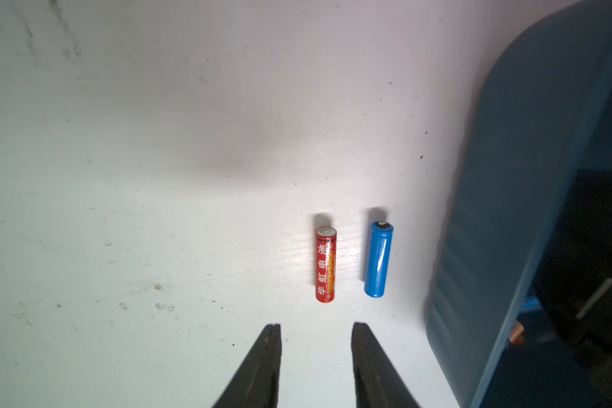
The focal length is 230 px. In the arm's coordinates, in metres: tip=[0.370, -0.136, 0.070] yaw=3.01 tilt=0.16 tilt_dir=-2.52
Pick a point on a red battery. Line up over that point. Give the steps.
Red battery: pixel (325, 233)
Going straight down, the gripper lands at: (308, 251)
Gap right in the image ≈ 0.010 m
Gap up in the image ≈ 0.017 m
Image right, in the arm's axes = (cos(yaw), sin(yaw)) = (cos(3.01), sin(3.01)) = (-0.991, 0.131)
Image up, in the arm's axes = (-sin(yaw), cos(yaw)) = (-0.131, -0.991)
Move = gap right × image right + gap up × image up = 0.010 × (-0.991, 0.131) + 0.017 × (-0.131, -0.991) = (-0.012, -0.016) m
Target = tip + move = (0.370, -0.136) + (-0.012, -0.016) = (0.358, -0.152) m
Distance to move = √((-0.012)² + (-0.016)²) = 0.02000 m
Lined up to begin with (within 0.02 m)? 0.02000 ≥ 0.02, so no
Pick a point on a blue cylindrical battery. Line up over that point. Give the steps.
Blue cylindrical battery: pixel (380, 227)
Going straight down, the gripper lands at: (308, 251)
Gap right in the image ≈ 0.044 m
Gap up in the image ≈ 0.018 m
Image right, in the arm's axes = (cos(yaw), sin(yaw)) = (cos(3.01), sin(3.01)) = (-0.991, 0.131)
Image up, in the arm's axes = (-sin(yaw), cos(yaw)) = (-0.131, -0.991)
Move = gap right × image right + gap up × image up = 0.044 × (-0.991, 0.131) + 0.018 × (-0.131, -0.991) = (-0.046, -0.012) m
Target = tip + move = (0.370, -0.136) + (-0.046, -0.012) = (0.324, -0.148) m
Distance to move = √((-0.046)² + (-0.012)²) = 0.048 m
Lined up to begin with (within 0.02 m)? 0.048 ≥ 0.02, so no
